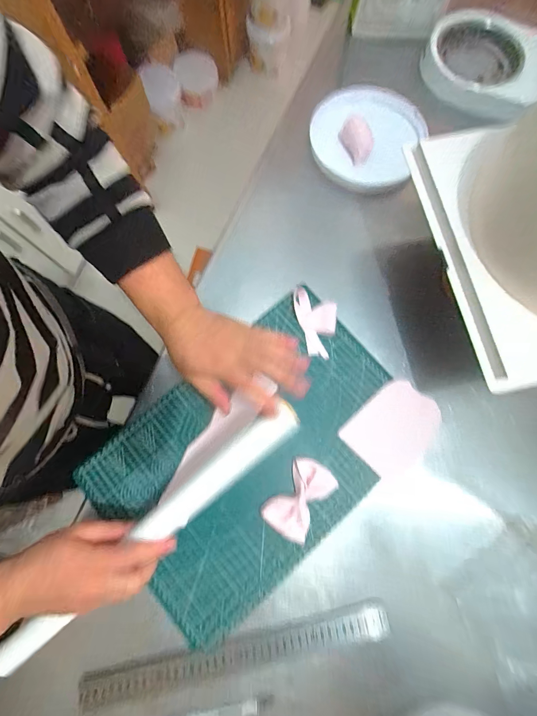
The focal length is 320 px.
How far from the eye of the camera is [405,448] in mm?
485

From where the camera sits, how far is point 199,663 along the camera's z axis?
398mm

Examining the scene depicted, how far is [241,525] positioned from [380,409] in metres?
0.26

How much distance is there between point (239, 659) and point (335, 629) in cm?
12.7

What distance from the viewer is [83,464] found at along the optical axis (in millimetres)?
452

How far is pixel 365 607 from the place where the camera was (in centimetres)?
41.8

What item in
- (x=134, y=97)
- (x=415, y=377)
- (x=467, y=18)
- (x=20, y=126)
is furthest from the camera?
(x=134, y=97)

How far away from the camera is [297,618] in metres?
0.41

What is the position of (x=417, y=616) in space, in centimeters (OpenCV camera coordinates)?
(19.2, 33.5, 40.8)

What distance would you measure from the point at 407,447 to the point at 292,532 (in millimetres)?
216

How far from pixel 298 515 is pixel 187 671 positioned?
0.23 m

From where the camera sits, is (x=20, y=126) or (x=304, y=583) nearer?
(x=20, y=126)

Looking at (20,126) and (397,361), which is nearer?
(20,126)

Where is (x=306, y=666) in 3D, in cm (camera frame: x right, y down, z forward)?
(4.8, 39.1, 40.0)

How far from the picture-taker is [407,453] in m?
0.48

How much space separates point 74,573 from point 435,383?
0.55 m

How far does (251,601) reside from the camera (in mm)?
416

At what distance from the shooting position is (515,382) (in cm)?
34.9

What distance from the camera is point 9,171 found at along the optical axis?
10.09 inches

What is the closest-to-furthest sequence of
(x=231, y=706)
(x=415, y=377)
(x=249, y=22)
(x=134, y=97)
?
(x=231, y=706)
(x=415, y=377)
(x=134, y=97)
(x=249, y=22)

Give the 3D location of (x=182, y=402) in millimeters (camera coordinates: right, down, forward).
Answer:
(-129, 67, 472)

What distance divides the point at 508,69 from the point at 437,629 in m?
0.93

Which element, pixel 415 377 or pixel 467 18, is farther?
pixel 467 18
